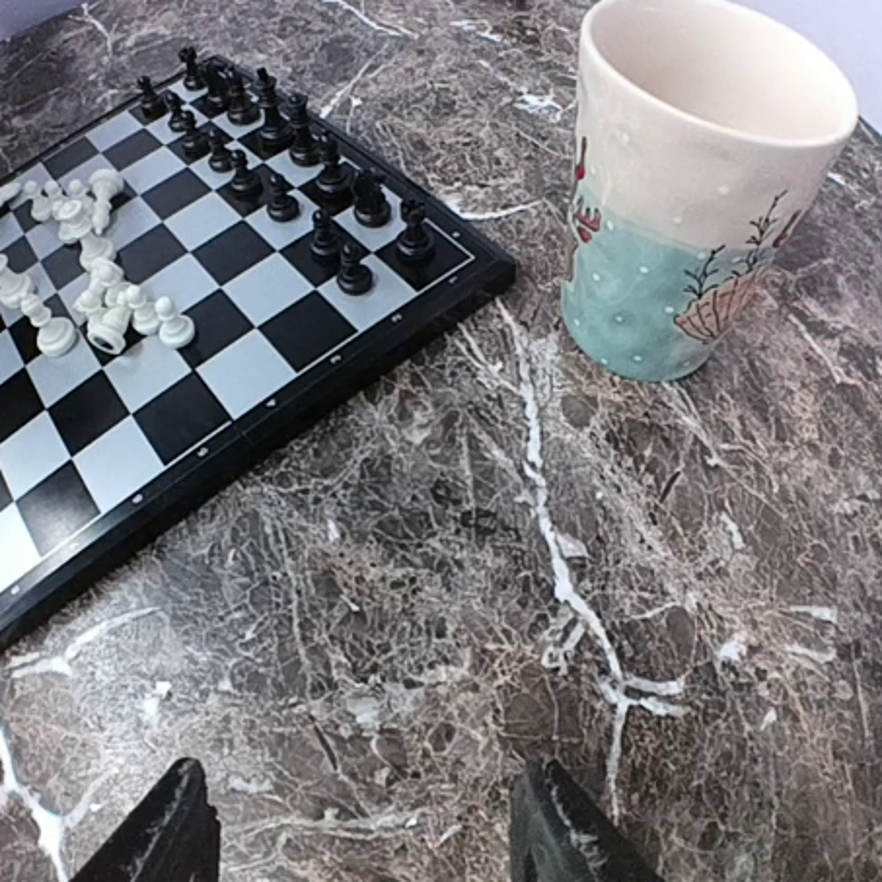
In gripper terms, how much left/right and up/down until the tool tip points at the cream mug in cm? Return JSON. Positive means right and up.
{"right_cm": 12.7, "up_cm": 12.2}
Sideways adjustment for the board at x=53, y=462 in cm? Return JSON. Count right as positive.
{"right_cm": -13.1}
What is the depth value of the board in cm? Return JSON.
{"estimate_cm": 26.2}
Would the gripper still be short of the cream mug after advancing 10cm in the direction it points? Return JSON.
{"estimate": true}
